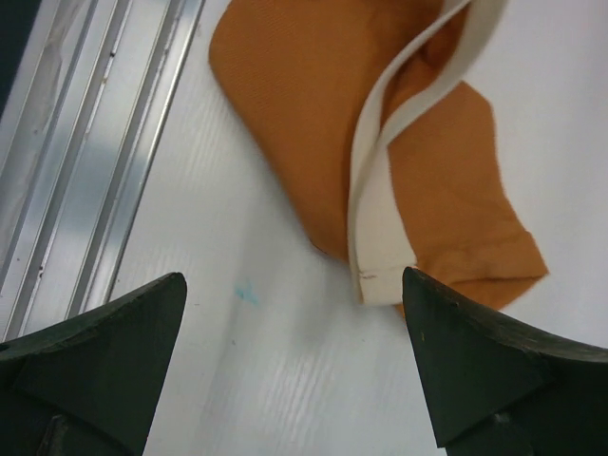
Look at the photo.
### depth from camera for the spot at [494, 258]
From the viewpoint of this photo, the spot at [494, 258] is 8.6 inches away.

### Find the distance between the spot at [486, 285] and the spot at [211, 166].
distance from the spot at [486, 285] to the spot at [211, 166] is roughly 7.2 inches

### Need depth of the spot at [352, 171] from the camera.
The spot at [352, 171] lies at roughly 8.4 inches from the camera.

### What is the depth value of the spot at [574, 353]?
The spot at [574, 353] sits 2.5 inches from the camera.

